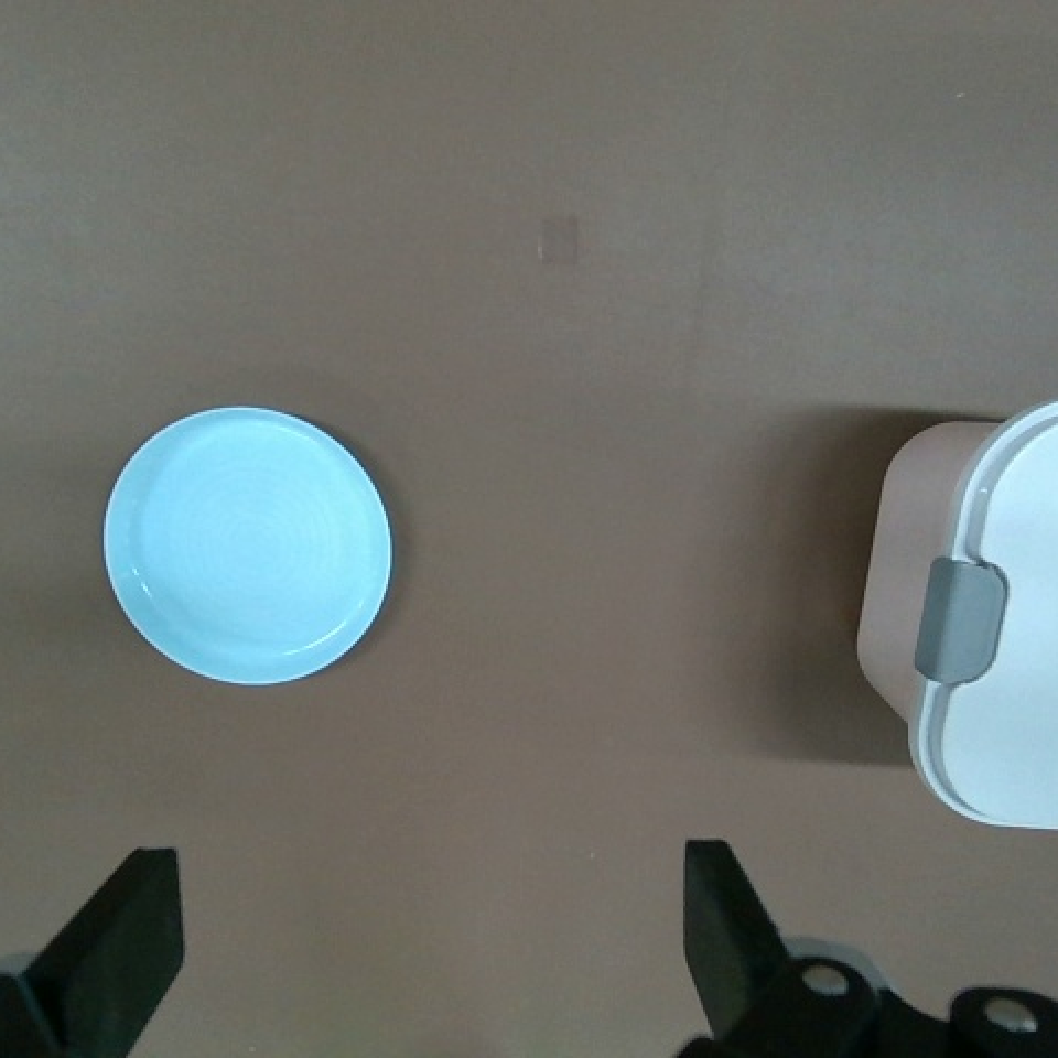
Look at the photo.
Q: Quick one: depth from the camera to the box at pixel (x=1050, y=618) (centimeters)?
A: About 43.9cm.
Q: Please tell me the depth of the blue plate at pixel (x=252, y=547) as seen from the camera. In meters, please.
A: Somewhere near 0.569m.
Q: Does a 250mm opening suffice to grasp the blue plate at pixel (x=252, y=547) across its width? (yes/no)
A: Yes
